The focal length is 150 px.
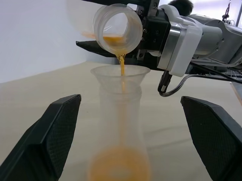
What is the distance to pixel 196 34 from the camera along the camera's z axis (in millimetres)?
133

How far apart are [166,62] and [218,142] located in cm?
10.1

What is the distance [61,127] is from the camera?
2.72 inches

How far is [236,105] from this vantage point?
42.7 centimetres

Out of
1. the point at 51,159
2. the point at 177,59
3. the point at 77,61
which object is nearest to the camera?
the point at 51,159

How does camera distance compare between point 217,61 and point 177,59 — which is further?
point 217,61

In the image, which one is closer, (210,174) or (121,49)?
(210,174)

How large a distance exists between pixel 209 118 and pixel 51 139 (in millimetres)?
73

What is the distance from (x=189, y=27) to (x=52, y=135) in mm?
140

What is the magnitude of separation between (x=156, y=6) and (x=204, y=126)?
0.13 meters

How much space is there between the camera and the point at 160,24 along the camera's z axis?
0.449ft

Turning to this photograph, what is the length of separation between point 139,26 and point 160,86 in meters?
0.09

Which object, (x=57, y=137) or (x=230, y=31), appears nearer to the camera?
(x=57, y=137)

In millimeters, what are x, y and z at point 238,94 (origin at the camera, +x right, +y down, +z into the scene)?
(398, 13, 497)

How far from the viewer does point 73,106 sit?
0.09 metres

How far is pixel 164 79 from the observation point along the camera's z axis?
17.9 centimetres

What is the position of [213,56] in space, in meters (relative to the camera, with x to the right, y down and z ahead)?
(0.129, -0.049, 0.205)

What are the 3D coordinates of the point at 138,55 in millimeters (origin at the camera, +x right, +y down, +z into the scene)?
(19, -37, 156)

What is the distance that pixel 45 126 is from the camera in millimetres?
61

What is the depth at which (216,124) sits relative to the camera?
0.07 metres

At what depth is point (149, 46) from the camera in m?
0.15

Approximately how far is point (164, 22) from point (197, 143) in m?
0.11

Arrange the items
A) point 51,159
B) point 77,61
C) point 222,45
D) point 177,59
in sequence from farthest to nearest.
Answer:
point 77,61
point 222,45
point 177,59
point 51,159
